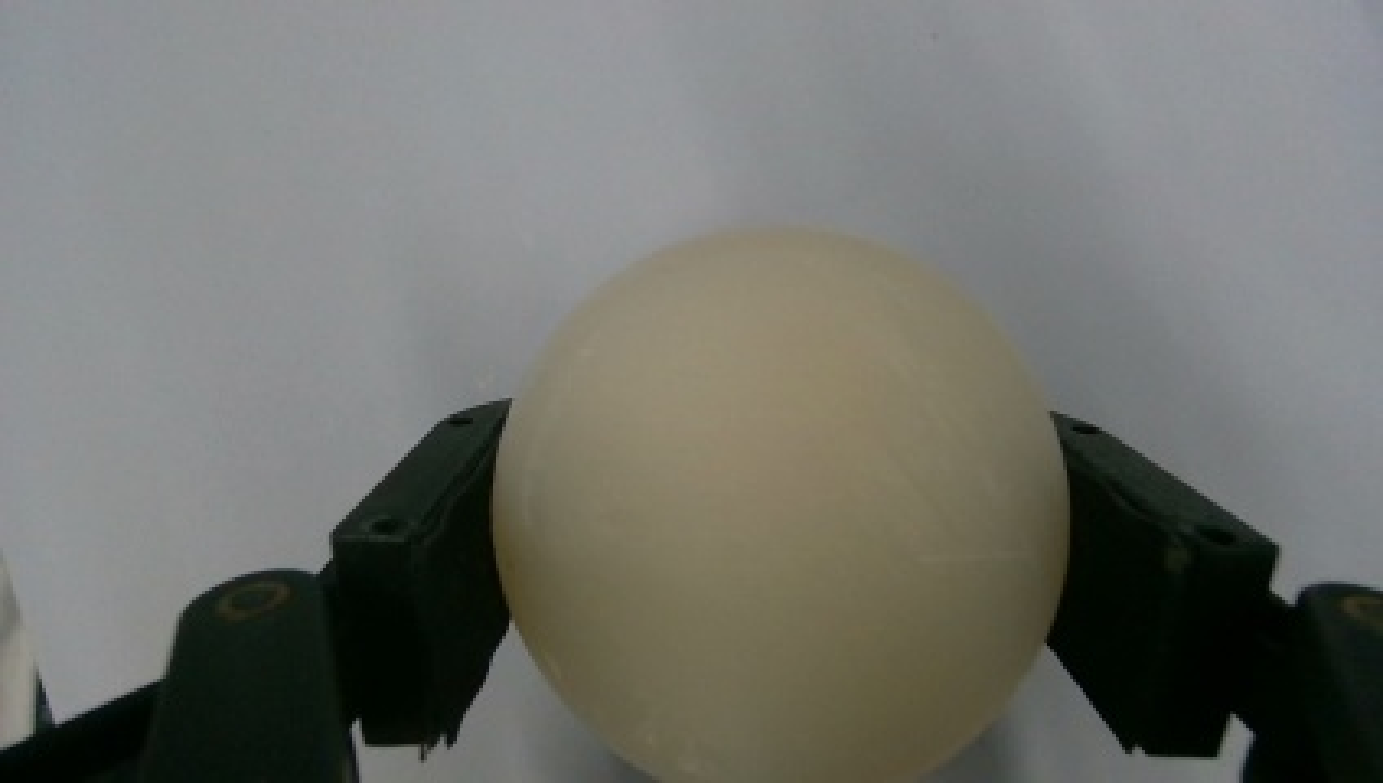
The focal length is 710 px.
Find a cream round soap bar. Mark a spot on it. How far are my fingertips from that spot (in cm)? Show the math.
Where the fingertips would meet: pixel (746, 432), depth ≈ 11.2 cm
Cream round soap bar: pixel (781, 477), depth ≈ 6.8 cm
Forward = object depth − fingertip depth = 6.8 − 11.2 = -4.4 cm
Right of the fingertips ≈ 0.0 cm
Down from the fingertips ≈ 0.2 cm
Total distance = √(forward² + right² + down²) = √((-4.4)² + 0.0² + 0.2²) = 4.4 cm
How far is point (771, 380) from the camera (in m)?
0.069
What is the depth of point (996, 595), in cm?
7.1
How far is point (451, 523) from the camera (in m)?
0.071
